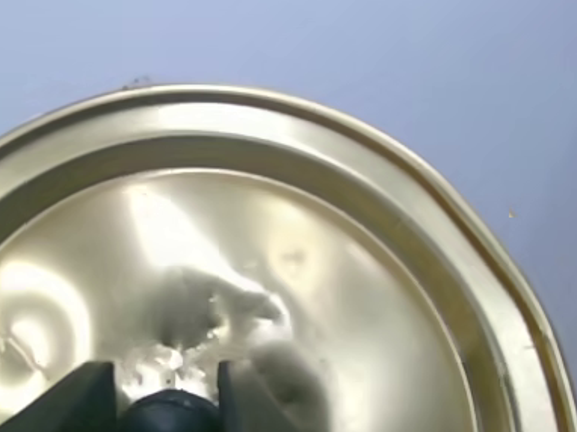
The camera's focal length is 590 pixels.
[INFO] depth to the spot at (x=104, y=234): 14.6 cm
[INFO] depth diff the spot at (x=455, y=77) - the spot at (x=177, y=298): 25.3 cm
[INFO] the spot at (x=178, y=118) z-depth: 14.7 cm
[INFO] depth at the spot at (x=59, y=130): 14.5 cm
